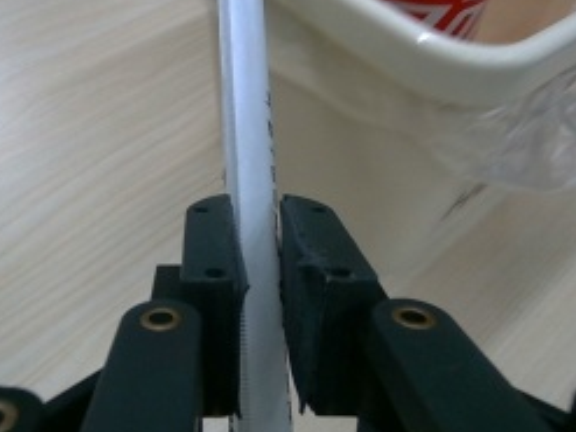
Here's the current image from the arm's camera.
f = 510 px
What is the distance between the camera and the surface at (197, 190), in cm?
30
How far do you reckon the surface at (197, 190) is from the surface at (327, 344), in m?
0.24
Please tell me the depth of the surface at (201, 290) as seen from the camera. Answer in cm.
7
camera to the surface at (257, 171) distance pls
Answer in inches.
4
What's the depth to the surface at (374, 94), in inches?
7
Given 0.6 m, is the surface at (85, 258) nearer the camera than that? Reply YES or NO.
YES
